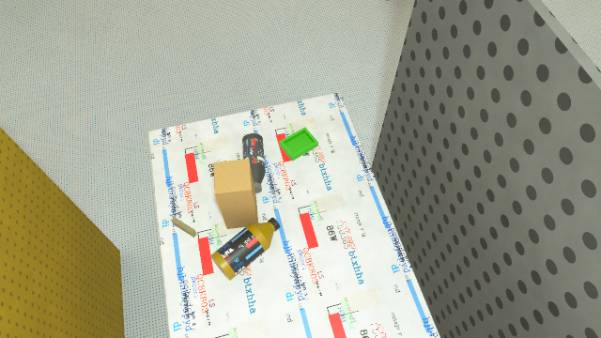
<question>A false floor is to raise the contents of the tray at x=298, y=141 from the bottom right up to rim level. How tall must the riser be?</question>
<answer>1.1 cm.</answer>
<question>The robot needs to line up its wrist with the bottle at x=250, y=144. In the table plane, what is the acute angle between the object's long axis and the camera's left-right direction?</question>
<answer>84 degrees.</answer>
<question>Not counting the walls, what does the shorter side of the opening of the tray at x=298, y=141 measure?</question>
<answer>4.5 cm.</answer>
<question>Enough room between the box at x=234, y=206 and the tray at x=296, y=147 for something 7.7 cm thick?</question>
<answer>Yes.</answer>
